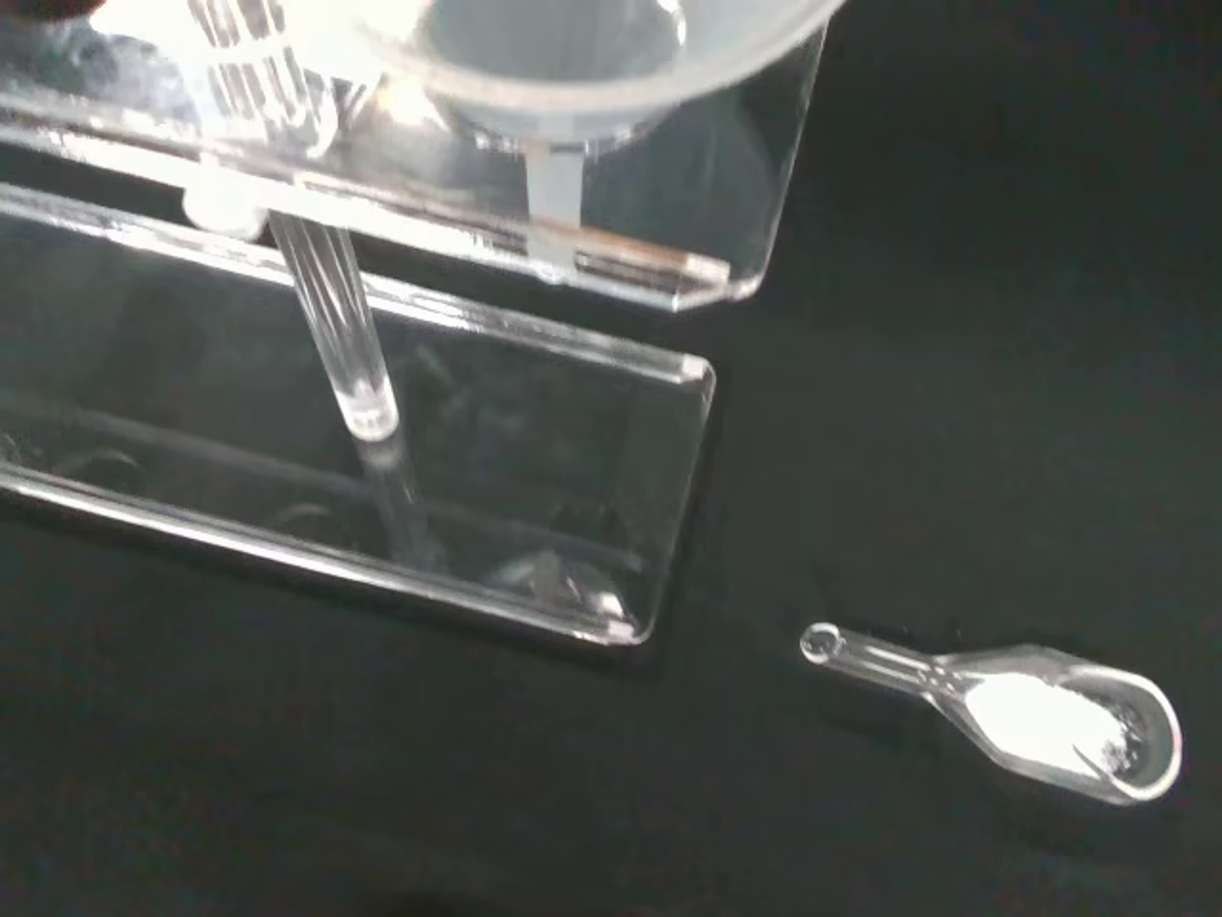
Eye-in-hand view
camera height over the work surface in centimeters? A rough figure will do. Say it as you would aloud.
thirty-four centimetres

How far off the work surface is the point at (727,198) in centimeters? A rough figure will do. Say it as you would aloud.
eighteen centimetres

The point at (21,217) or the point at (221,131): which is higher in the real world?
the point at (221,131)

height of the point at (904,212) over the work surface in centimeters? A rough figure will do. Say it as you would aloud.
zero centimetres

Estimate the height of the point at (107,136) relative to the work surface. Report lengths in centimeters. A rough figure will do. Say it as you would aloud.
eighteen centimetres

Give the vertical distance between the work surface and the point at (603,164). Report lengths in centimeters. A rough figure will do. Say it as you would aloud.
eighteen centimetres

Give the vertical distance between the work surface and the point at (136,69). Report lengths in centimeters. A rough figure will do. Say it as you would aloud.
eighteen centimetres

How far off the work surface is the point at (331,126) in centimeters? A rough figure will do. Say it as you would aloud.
eighteen centimetres

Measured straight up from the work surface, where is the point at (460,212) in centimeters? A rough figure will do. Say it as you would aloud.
eighteen centimetres

